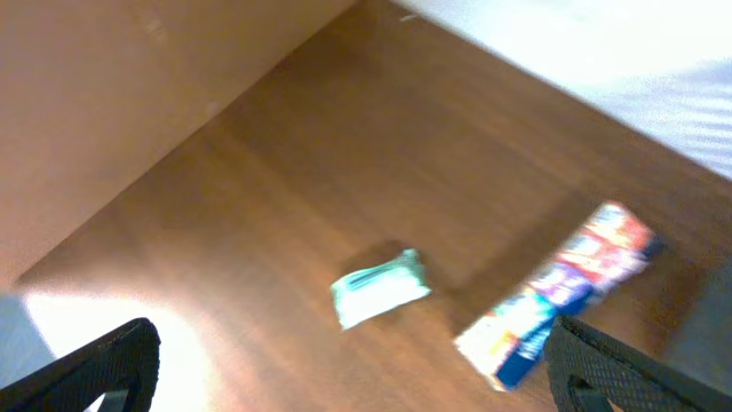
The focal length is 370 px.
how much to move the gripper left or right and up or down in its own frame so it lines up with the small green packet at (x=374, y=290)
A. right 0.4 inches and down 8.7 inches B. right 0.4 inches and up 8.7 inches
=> A
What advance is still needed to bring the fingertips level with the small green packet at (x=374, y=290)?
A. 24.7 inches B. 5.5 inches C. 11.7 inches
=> C
